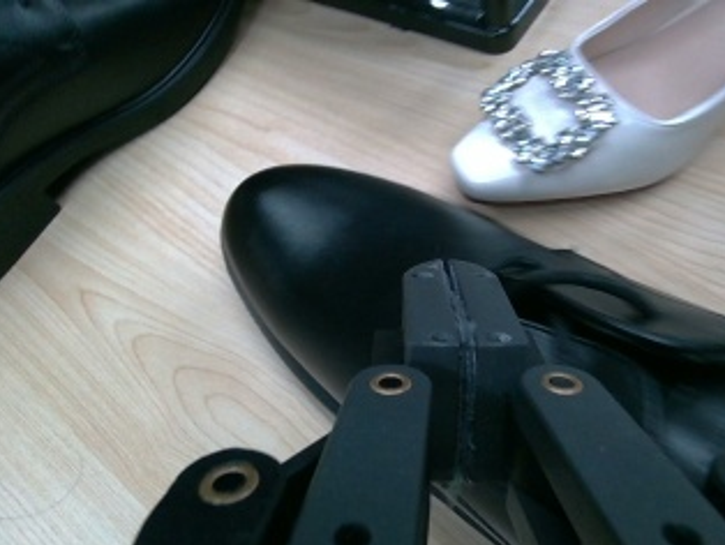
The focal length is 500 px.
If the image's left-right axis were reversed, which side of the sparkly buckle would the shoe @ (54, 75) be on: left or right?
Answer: right
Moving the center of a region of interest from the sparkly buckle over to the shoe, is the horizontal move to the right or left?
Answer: left
